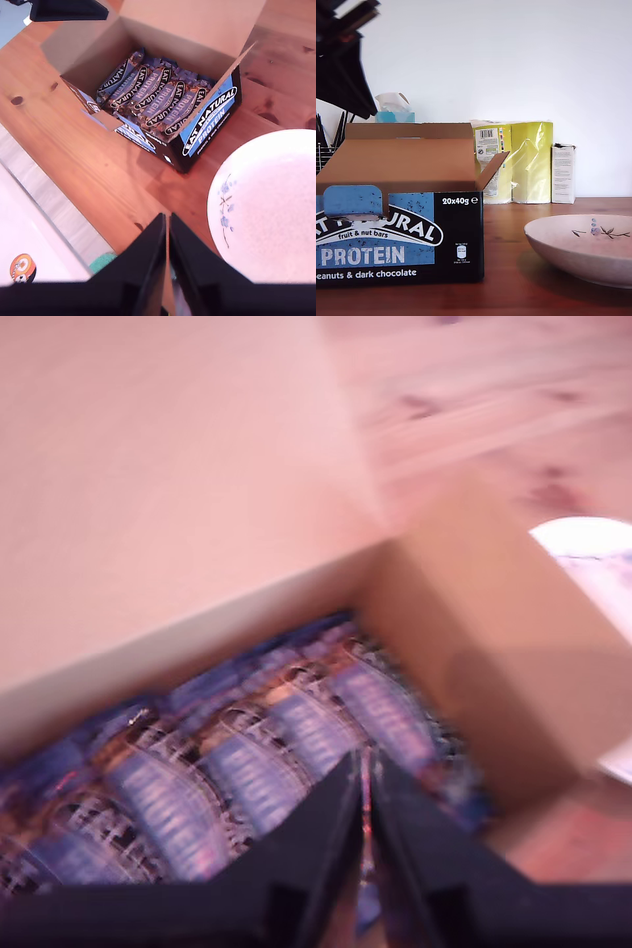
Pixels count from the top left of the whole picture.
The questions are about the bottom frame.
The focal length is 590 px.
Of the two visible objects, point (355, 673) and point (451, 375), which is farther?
point (451, 375)

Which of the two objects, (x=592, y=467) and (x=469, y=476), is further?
(x=592, y=467)

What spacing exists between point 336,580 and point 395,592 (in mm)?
36

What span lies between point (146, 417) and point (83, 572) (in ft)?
0.182

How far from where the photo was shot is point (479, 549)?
26.1 cm

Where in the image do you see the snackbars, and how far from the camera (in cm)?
(244, 758), 27.8 cm

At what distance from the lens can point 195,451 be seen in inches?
8.30

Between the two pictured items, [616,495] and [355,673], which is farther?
[616,495]

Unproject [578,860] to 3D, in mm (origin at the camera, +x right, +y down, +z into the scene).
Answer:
(142, 123, 315)

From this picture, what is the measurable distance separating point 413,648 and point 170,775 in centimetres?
13.4

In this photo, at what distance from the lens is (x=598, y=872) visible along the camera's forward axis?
0.314 metres

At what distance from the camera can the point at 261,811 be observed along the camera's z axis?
10.71 inches

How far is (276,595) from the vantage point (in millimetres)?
246

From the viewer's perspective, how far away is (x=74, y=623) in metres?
0.202

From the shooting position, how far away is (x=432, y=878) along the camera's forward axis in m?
0.079

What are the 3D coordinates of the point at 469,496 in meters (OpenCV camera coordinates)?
(0.067, -0.059, 0.259)

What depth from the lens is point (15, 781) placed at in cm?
24.6

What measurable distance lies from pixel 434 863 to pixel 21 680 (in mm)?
162
